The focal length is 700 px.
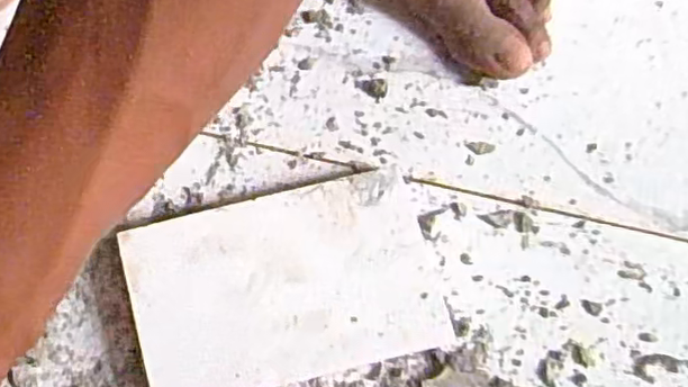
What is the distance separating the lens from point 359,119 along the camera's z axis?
381 mm

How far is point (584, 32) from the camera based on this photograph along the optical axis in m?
0.425

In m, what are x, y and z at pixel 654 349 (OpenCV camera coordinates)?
(0.139, 0.074, 0.374)

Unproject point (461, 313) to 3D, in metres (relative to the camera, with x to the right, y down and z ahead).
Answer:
(0.052, 0.058, 0.361)

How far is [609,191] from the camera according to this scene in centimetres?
39.5

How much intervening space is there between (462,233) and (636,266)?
8.4 centimetres

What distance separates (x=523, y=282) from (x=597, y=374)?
0.052 m

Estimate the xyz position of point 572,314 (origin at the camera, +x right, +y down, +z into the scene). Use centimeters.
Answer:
(10.3, 5.8, 37.1)

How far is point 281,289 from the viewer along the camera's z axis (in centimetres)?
33.3

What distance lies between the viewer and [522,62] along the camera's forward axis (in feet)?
1.299

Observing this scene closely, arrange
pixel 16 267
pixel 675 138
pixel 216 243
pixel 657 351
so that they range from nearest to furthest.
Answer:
pixel 16 267 < pixel 216 243 < pixel 657 351 < pixel 675 138

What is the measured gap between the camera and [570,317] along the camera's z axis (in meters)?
0.370

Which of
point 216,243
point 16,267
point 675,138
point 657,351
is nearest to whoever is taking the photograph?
point 16,267

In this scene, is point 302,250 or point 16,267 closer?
point 16,267

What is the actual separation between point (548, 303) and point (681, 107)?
0.437 ft

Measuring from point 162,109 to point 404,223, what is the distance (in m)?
0.182

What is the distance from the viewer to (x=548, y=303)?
0.369 meters

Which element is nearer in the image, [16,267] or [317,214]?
[16,267]

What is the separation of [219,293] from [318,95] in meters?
0.121

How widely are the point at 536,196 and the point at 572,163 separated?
0.026 meters

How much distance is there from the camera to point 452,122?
389mm

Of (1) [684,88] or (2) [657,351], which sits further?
(1) [684,88]

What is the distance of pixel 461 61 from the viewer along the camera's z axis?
396mm
